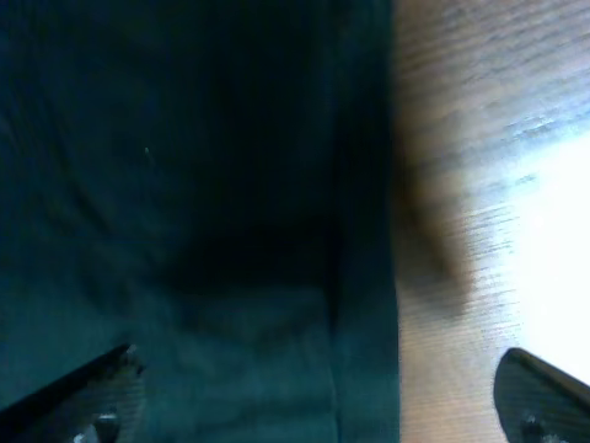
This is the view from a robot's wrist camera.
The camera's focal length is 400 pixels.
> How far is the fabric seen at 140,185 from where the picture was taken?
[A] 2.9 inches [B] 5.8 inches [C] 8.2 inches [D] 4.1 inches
[D]
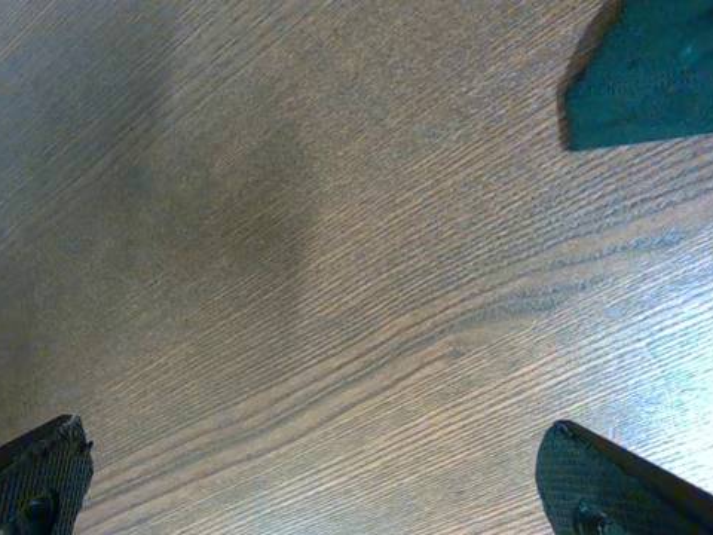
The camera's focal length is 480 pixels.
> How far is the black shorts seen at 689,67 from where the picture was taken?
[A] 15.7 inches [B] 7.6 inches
[B]
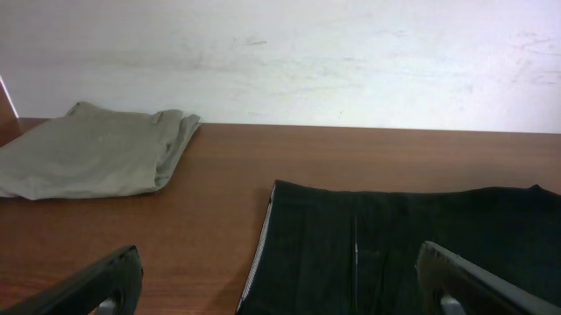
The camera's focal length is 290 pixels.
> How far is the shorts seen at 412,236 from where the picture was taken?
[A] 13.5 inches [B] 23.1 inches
[A]
